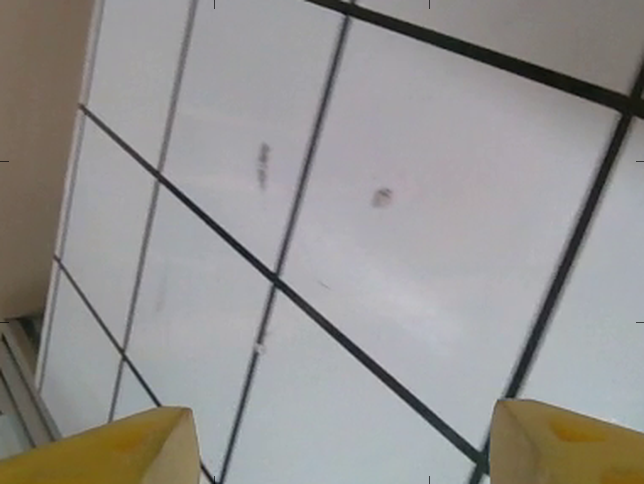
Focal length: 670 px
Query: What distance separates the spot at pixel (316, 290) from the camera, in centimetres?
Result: 23.2
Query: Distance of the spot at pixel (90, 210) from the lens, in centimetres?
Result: 37.9
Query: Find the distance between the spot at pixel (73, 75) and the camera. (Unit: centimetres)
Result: 42.8
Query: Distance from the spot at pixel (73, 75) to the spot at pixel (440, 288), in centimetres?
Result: 33.0
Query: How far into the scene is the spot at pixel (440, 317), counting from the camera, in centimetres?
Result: 19.2
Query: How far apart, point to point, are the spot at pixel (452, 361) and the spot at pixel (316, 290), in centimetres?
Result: 6.0
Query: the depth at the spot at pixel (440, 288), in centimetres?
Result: 19.1
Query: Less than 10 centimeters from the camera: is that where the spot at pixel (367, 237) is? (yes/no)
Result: No
